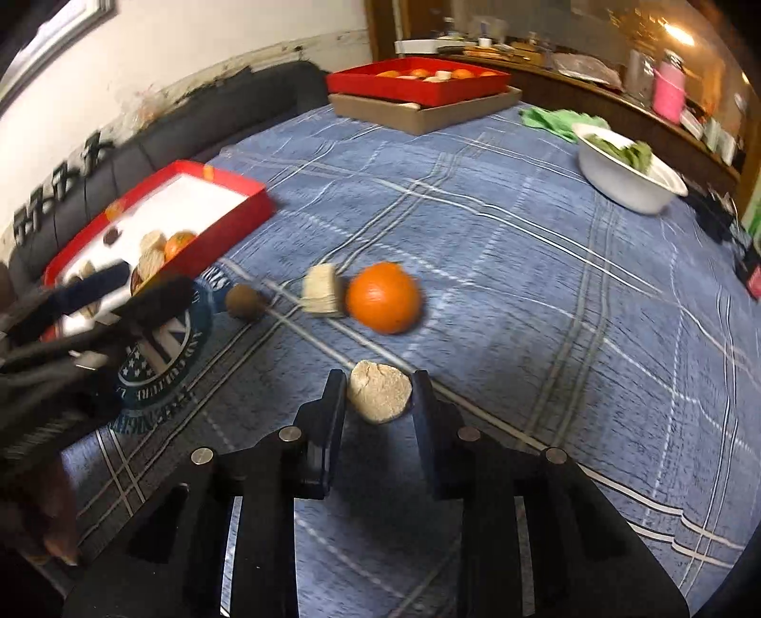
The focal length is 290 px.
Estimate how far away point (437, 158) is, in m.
0.267
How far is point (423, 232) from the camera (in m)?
0.197
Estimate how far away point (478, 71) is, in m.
0.380
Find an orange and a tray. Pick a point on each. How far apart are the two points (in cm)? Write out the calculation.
Orange: at (384, 299), depth: about 13.1 cm
Tray: at (360, 80), depth: about 35.2 cm
Gap in the image plane: about 35.3 cm
Depth gap = 35.2 - 13.1 = 22.1 cm
Straight-line distance = sqrt(gap in the image plane^2 + depth gap^2) = sqrt(35.3^2 + 22.1^2) = 41.6 cm
